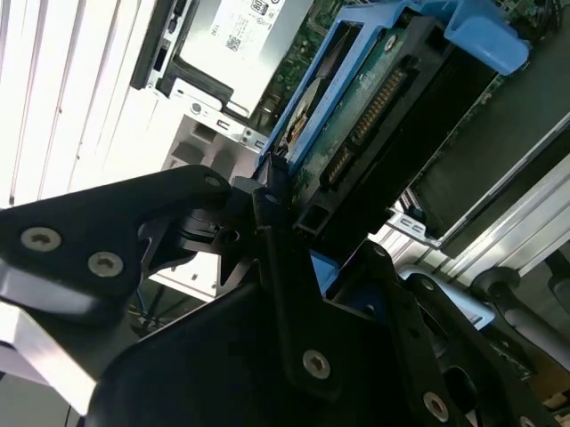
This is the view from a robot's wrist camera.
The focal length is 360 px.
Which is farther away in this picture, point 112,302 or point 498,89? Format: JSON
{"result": "point 498,89"}
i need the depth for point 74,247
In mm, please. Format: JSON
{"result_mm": 68}
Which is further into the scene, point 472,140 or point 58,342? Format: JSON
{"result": "point 472,140"}
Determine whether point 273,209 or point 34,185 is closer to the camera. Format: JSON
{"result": "point 273,209"}
